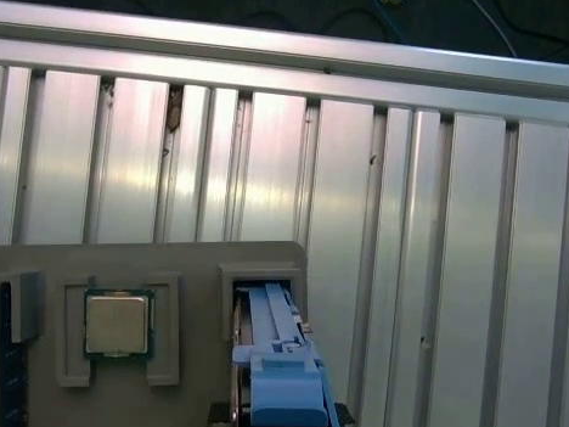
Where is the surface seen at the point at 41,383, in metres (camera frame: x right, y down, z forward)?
(-0.132, 0.093, 0.248)

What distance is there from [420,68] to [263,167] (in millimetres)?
110

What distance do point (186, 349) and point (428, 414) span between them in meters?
0.146

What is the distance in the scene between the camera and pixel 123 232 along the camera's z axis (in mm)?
268

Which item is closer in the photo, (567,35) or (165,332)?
(165,332)

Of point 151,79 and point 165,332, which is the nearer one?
point 165,332

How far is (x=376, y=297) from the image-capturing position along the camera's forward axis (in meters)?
0.284

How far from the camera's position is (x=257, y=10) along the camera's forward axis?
116.3 centimetres

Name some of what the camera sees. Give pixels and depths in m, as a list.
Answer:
- disk [276, 359]: 0.135 m
- square processor chip [118, 324]: 0.244 m

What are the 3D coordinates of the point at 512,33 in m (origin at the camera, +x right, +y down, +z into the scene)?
(0.556, -0.440, 1.245)

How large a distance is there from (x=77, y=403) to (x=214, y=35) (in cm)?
22.1

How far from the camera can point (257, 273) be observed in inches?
9.64

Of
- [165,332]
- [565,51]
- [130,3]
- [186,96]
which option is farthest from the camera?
[565,51]

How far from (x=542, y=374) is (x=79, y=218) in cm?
28.5

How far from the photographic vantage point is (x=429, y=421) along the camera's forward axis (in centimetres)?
28.0

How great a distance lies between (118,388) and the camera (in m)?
0.252

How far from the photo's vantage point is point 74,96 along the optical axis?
27.2 cm

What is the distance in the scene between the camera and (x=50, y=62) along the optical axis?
0.888 feet
